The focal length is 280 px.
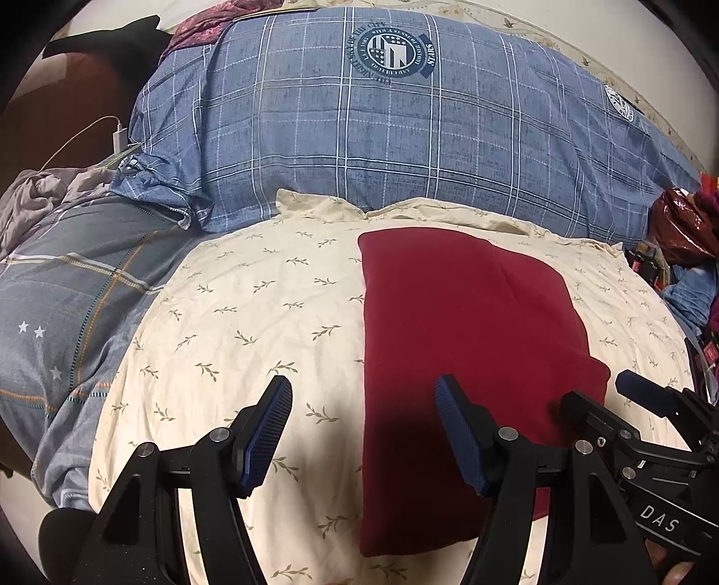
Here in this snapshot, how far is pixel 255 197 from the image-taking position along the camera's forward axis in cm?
42.6

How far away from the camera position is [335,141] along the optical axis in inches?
15.46

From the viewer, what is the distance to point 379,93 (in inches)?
14.31

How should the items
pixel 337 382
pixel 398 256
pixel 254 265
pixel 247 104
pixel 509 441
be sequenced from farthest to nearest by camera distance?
1. pixel 247 104
2. pixel 254 265
3. pixel 398 256
4. pixel 337 382
5. pixel 509 441

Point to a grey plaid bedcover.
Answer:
[67,315]

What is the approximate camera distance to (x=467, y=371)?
15.9 cm

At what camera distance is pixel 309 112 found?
37.4cm

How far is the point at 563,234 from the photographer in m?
0.466

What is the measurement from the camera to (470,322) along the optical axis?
0.609ft

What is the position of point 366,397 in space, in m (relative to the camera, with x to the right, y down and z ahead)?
(0.003, 0.055, 0.164)

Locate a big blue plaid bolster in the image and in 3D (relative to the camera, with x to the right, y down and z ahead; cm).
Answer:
(405, 144), at (7.1, -26.8, 39.7)

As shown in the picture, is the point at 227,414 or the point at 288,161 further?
the point at 288,161

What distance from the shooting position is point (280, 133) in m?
0.383

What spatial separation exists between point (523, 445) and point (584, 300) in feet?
1.183

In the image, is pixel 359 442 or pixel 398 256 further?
pixel 398 256

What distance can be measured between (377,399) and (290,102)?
0.471m

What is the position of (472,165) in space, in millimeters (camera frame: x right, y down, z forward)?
(193, -246, 409)

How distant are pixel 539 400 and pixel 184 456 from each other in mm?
183

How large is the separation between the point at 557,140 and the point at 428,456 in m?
0.602
